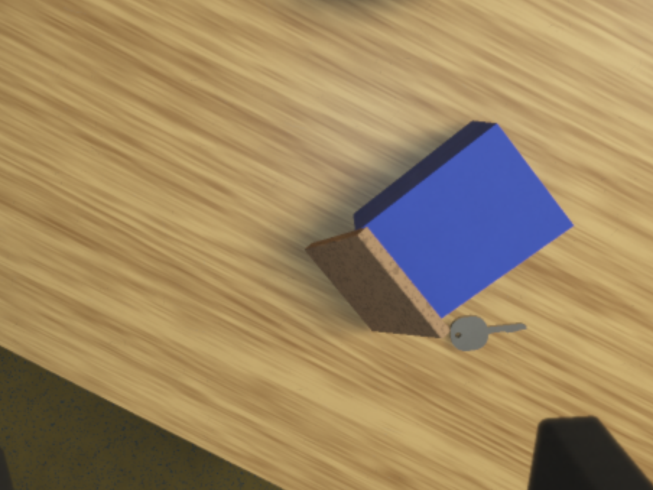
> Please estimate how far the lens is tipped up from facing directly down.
About 13 deg
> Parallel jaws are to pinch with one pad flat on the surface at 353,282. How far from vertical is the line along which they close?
About 62 deg
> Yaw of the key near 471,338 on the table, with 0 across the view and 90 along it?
About 8 deg
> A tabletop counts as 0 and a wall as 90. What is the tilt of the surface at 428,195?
About 0 deg
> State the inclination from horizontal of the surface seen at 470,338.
About 0 deg
